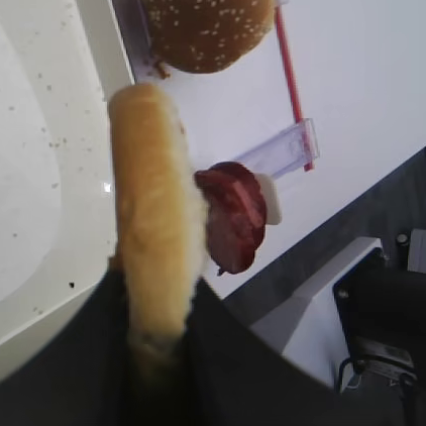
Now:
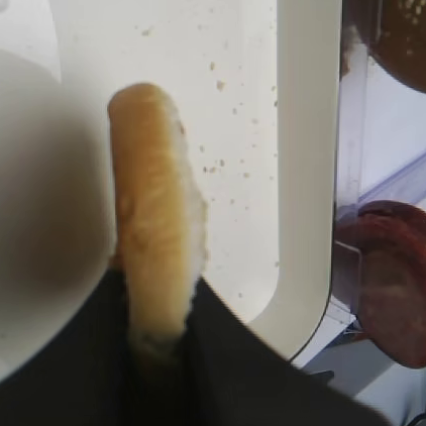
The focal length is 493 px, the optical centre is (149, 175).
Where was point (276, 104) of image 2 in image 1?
[104, 100]
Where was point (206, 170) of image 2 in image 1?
[51, 145]
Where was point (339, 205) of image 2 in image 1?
hidden
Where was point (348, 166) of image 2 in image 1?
hidden
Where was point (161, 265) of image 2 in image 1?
moved
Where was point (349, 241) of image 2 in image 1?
hidden
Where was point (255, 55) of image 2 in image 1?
[75, 66]
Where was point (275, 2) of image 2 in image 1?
[82, 33]
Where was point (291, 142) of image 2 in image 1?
hidden
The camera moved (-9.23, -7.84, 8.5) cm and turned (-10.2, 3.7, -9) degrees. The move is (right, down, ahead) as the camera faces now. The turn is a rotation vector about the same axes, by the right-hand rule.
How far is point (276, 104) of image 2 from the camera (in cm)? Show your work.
In image 1: (104, 100)
Lens distortion: small
Corrected for the turn = (104, 100) rotated by (10.2, -3.7, 9) degrees = (89, -3)
Disparity in x = 89 - 276 = -187 px
Pixels from centre = 89 - 149 = -60 px
Depth = (focal length * move right - pixels from centre * move ahead) / disparity = (493 * (-9.23) - (-60) * 8.5) / (-187) = (-4550.39 - (-510)) / (-187) = -4040.39 / (-187) = 21.6 cm
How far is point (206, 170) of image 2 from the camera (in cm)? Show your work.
In image 1: (51, 145)
Lens distortion: small
Corrected for the turn = (51, 145) rotated by (10.2, -3.7, 9) degrees = (27, 36)
Disparity in x = 27 - 206 = -179 px
Pixels from centre = 27 - 149 = -122 px
Depth = (focal length * move right - pixels from centre * move ahead) / disparity = (493 * (-9.23) - (-122) * 8.5) / (-179) = (-4550.39 - (-1037)) / (-179) = -3513.39 / (-179) = 19.6 cm
